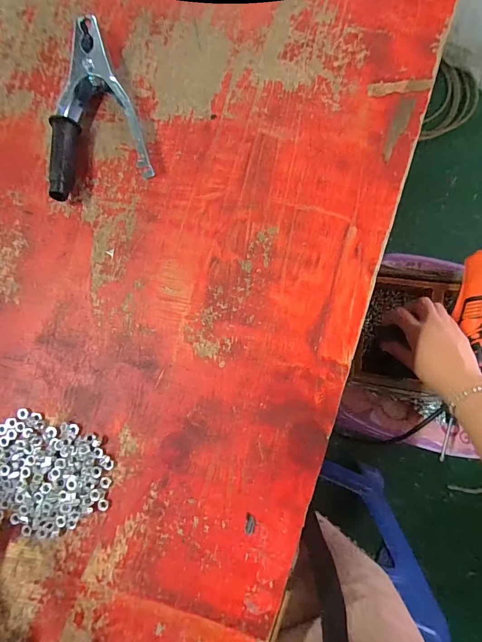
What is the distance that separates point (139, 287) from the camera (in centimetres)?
28.0

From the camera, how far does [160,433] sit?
268 mm

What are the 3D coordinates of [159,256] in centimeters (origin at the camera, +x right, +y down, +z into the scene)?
(-6.4, -5.1, 28.0)

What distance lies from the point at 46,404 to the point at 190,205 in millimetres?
192

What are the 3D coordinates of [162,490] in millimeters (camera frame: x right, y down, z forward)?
(-58, 125, 264)

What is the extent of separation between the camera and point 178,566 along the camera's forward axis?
25.8 cm

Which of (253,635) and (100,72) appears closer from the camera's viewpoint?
(253,635)

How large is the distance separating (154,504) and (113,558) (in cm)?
4.8

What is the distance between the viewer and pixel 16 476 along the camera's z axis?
10.58 inches

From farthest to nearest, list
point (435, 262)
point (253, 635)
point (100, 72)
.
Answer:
point (435, 262), point (100, 72), point (253, 635)

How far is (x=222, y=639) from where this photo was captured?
9.86 inches

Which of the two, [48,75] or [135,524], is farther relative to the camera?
[48,75]

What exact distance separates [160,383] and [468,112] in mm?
1282

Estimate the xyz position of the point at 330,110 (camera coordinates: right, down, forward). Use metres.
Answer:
(0.071, -0.166, 0.282)

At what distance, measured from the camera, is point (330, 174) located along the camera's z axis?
0.906 feet

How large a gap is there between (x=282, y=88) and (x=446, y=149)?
1.023 m

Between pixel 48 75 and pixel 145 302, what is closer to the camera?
pixel 145 302

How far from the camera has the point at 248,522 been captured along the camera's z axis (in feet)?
0.839

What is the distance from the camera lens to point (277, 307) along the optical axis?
0.269 m

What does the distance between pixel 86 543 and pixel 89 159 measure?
0.299 metres

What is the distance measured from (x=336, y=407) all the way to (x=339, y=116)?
0.736 ft

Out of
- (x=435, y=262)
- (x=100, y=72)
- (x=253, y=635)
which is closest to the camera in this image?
(x=253, y=635)

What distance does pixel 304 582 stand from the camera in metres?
0.340
